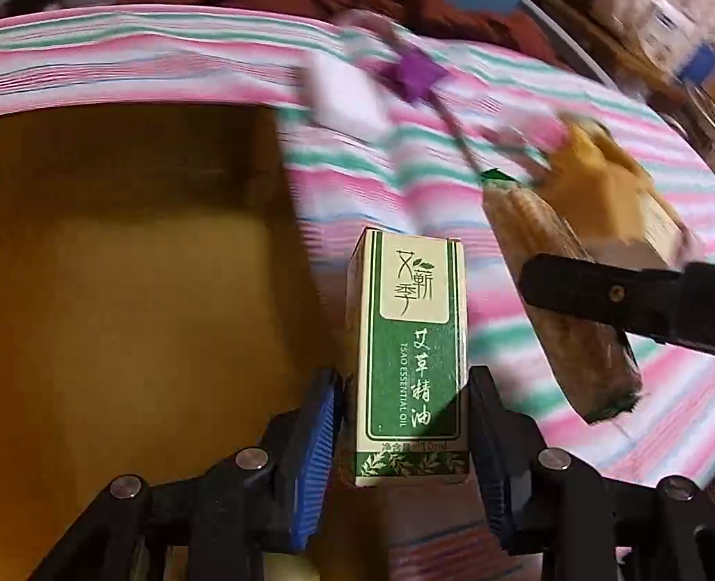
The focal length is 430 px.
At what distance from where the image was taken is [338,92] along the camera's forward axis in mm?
289

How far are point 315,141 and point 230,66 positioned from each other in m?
0.113

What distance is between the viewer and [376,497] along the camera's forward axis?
17.3 centimetres

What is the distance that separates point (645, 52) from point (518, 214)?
126.9cm

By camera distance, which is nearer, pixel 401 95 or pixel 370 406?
pixel 370 406

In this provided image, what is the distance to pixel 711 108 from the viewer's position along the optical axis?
4.462 feet

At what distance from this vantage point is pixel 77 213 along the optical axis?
20.4 cm

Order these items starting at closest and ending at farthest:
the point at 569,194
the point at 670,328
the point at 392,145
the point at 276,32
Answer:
the point at 670,328
the point at 569,194
the point at 392,145
the point at 276,32

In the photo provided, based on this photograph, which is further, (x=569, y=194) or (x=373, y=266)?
(x=569, y=194)

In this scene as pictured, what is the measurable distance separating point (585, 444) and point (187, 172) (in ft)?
0.946

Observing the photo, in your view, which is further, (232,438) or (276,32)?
(276,32)

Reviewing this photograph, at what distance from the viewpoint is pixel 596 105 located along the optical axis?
1.756 feet

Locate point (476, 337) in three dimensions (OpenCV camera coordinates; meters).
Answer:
(0.068, 0.028, 0.238)

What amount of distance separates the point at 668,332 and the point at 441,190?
0.218 meters

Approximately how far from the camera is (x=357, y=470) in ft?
0.334

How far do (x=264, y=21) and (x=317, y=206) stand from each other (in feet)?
0.868

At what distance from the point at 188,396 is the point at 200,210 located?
107 mm

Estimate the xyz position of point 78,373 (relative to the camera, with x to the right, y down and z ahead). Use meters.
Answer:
(-0.130, 0.040, 0.166)

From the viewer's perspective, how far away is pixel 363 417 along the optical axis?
0.349 feet

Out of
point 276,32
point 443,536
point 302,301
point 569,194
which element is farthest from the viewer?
point 276,32

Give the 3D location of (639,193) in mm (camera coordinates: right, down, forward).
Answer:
(204, -69, 256)

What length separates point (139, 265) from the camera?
0.203 meters

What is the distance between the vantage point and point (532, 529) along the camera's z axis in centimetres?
6.6
